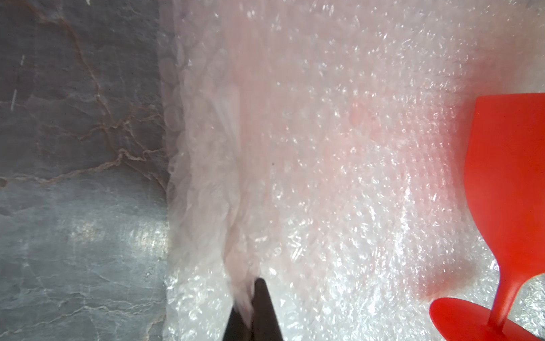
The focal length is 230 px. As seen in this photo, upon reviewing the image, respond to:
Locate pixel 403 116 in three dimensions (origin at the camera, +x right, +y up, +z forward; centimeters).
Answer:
(8.1, 3.2, 14.9)

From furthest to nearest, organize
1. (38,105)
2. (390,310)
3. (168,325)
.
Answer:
(390,310)
(168,325)
(38,105)

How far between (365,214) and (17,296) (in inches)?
8.09

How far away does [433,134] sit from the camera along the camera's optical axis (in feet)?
0.534

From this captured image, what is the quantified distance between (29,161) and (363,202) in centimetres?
18.6

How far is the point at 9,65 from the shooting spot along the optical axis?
9.3 cm

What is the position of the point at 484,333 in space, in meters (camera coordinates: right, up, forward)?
(0.144, -0.104, 0.173)

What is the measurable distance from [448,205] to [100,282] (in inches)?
9.60

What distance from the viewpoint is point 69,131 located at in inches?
4.21

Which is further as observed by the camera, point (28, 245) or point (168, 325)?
point (168, 325)

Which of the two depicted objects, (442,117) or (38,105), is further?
(442,117)

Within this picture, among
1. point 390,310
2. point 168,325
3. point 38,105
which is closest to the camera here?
point 38,105

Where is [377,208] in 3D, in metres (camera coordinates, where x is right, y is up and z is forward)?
(0.066, -0.022, 0.153)

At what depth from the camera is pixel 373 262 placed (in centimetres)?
16.2

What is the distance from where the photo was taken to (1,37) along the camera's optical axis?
90 millimetres

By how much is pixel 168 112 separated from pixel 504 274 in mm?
232

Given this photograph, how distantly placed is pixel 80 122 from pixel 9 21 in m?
0.048

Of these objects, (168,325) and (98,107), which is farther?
(168,325)

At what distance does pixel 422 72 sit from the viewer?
0.150 metres

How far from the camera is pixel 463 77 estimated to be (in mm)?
165

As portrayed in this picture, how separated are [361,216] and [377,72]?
8.1 centimetres

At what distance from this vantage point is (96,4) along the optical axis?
100 mm

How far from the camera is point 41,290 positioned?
0.118 meters
